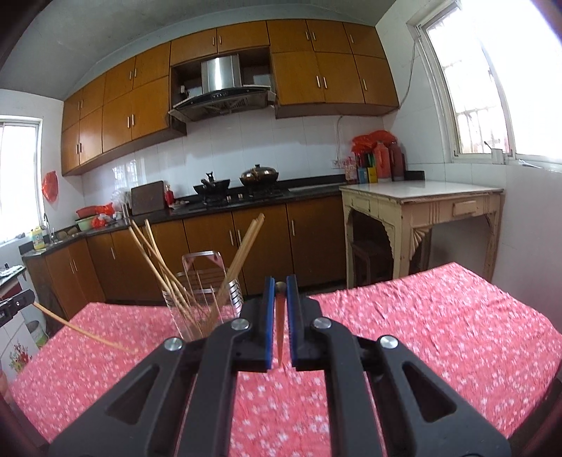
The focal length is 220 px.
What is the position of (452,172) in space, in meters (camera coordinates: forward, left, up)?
(1.135, -1.221, 0.406)

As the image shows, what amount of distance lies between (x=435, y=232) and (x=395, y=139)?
3.103 ft

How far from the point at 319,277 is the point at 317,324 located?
163.1cm

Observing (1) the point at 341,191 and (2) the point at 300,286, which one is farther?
(2) the point at 300,286

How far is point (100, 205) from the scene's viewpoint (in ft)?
6.268

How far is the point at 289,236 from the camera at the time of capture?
153.6cm

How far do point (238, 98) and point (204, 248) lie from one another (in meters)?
1.207

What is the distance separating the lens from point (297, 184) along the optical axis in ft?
6.577

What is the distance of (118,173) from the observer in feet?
6.105

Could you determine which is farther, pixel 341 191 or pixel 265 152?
pixel 265 152

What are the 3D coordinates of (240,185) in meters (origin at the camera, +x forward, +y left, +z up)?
(1.986, 0.378, 0.409)

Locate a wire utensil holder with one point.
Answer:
(207, 299)

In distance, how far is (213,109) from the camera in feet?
5.283

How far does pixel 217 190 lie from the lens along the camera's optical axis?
163.9 cm

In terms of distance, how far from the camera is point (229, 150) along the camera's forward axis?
1.908m

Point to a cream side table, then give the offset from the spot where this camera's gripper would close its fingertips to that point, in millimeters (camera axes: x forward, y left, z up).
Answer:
[422, 197], offset (547, -527, 155)

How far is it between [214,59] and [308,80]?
84.6cm

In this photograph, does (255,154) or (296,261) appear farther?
(255,154)

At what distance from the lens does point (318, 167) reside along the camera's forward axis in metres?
1.995
